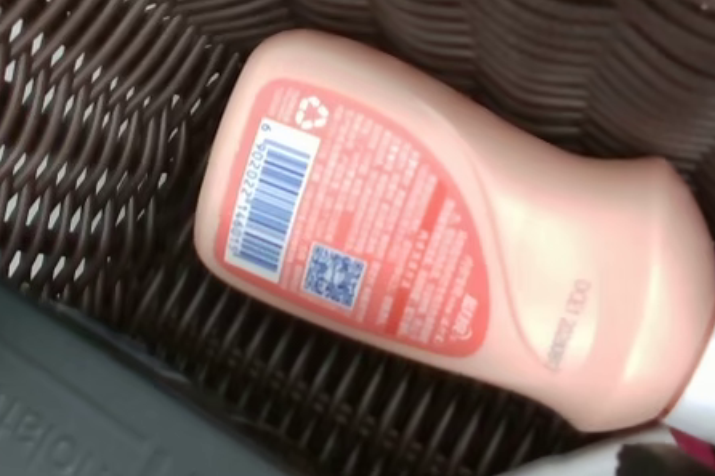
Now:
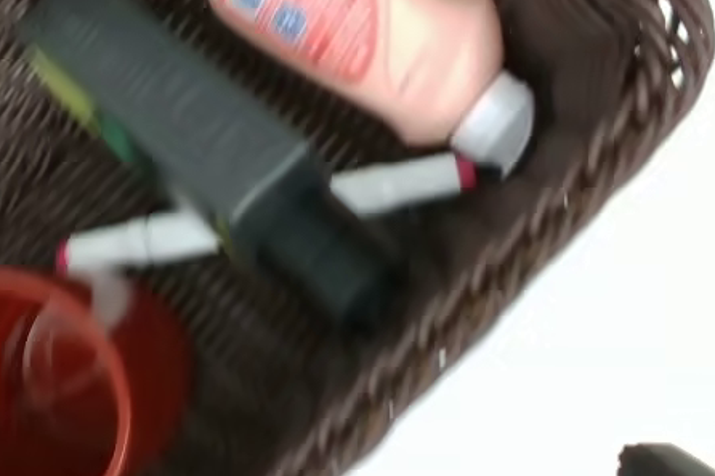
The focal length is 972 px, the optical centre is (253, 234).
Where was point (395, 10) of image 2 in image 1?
[507, 227]
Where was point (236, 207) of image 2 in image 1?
out of view
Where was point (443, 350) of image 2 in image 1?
out of view
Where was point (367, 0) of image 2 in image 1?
[457, 220]
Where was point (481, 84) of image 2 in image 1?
[701, 321]
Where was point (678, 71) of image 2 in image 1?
out of view
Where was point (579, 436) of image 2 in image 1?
out of view
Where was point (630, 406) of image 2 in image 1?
out of view
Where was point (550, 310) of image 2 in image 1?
out of view
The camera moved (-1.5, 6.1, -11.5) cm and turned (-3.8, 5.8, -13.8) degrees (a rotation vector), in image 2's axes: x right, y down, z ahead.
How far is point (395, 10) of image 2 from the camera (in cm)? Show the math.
Match in image 1: (507, 227)
Lens distortion: small
Without the rotation = (507, 227) rotated by (3.8, -5.8, 13.8) degrees = (407, 212)
Parallax in y = 212 − 10 = 202 px
Pixels from centre = 212 − 234 = -22 px
Depth = (focal length × move down − pixels from centre × move ahead) ÷ parallax = (972 × 6.1 − (-22) × (-11.5)) ÷ 202 = (5929.2 − 253) ÷ 202 = 5676.2 ÷ 202 = 28.1 cm
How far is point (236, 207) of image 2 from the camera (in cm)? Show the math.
Match in image 1: out of view, so can't triangulate
Depth ≈ 25.8 cm
